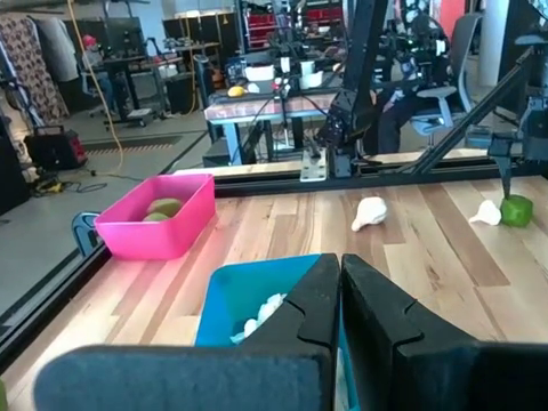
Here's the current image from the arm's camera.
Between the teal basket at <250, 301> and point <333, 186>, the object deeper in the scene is point <333, 186>.
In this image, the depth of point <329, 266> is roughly 3.7 inches.
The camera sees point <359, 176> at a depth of 27.2 inches.
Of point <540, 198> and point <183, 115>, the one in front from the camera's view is point <540, 198>.
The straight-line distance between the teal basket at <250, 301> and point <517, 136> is 15.3 inches.
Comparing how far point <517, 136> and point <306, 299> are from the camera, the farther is point <517, 136>.
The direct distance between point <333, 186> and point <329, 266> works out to 24.1 inches.
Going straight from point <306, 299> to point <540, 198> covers 25.1 inches.
